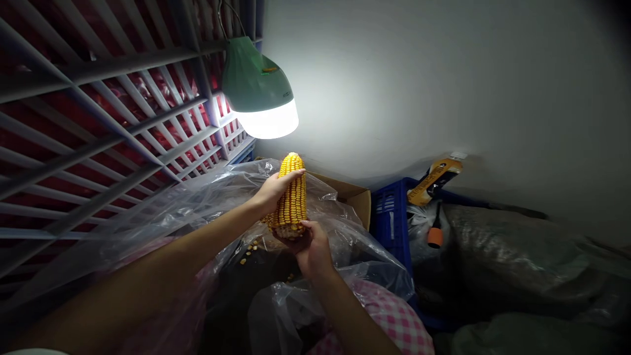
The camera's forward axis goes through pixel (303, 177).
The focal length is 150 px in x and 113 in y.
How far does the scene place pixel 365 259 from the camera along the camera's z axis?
450 mm

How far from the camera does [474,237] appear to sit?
417 mm

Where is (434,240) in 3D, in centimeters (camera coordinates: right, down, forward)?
(33.8, 21.8, 40.1)

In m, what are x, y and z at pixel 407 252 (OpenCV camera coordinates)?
(0.244, 0.237, 0.368)

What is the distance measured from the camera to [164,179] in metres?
0.236

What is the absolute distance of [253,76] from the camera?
0.181 metres

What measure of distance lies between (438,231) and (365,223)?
0.619 feet

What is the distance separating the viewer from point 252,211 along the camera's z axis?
0.229 m

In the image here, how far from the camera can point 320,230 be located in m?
0.231

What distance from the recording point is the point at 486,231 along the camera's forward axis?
410mm

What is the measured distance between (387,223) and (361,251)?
0.141 metres

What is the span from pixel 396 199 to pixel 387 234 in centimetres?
14.5

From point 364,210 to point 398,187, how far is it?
155 millimetres

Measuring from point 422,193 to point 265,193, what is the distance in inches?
18.20

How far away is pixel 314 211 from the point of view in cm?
54.1

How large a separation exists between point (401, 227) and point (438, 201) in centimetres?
23.9

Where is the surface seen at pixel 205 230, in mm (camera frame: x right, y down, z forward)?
(-126, 90, 195)

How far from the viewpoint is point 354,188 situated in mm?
605
